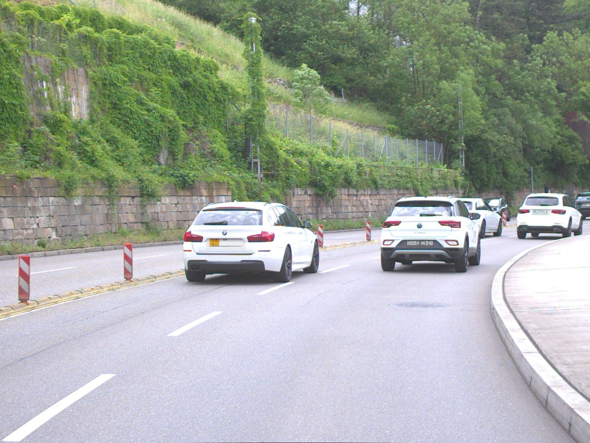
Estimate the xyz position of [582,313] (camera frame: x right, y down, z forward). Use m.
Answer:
(3.33, 1.06, 14.64)

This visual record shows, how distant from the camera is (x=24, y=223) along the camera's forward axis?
110 ft

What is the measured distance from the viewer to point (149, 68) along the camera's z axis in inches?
1815

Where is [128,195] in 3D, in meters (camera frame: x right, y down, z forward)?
(-5.28, -0.80, 39.95)

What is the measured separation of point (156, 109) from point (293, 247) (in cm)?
2309

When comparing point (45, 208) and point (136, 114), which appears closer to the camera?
point (45, 208)

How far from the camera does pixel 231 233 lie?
21.5 metres

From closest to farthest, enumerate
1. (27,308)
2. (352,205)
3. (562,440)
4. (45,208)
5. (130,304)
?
(562,440) → (27,308) → (130,304) → (45,208) → (352,205)

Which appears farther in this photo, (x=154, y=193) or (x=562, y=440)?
(x=154, y=193)

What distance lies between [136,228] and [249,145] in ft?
46.5

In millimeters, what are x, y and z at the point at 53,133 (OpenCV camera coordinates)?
(-7213, -2595, 37649)

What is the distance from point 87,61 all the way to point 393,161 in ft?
96.8

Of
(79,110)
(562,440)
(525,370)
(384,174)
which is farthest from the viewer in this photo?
(384,174)

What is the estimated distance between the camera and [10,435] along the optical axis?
8.10 metres

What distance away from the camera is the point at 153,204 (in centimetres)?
4171

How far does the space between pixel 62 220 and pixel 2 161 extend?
3766 mm

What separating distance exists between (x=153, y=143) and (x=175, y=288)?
23312 mm

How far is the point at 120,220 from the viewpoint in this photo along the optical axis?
1549 inches

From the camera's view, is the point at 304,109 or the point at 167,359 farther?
the point at 304,109

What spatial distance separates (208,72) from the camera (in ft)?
164

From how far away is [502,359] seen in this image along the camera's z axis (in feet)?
40.1

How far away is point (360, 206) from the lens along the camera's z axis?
60805 millimetres

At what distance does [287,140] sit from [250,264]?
34058mm
